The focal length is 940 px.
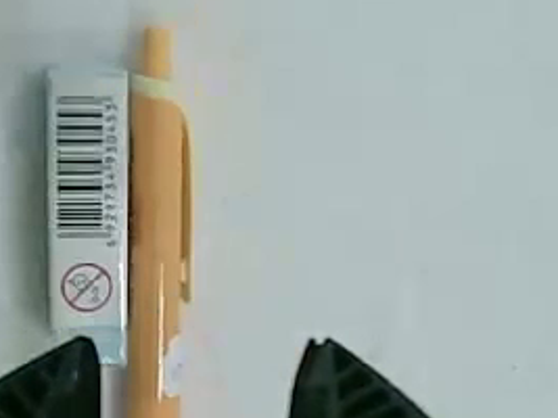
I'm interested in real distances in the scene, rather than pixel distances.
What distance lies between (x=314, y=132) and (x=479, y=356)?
0.07 meters

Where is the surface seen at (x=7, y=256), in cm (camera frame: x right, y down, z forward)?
(-5.8, 1.0, 19.7)

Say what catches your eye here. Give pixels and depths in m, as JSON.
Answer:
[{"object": "orange pen", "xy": [153, 358], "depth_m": 0.201}, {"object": "barcoded case", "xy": [88, 216], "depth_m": 0.194}]

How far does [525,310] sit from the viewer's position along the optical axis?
0.22 metres

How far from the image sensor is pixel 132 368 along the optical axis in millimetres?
202

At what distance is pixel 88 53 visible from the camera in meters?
0.19

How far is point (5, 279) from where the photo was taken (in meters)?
0.20

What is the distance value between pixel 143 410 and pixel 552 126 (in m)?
0.11

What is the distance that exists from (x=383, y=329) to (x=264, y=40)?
0.07 m

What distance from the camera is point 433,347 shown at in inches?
8.68

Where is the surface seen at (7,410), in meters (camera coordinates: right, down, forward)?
(-0.034, 0.025, 0.114)

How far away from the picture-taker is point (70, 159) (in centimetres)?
19.0

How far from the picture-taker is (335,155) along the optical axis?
206 mm

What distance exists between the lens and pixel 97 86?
0.19m

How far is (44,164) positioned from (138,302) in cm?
3.6
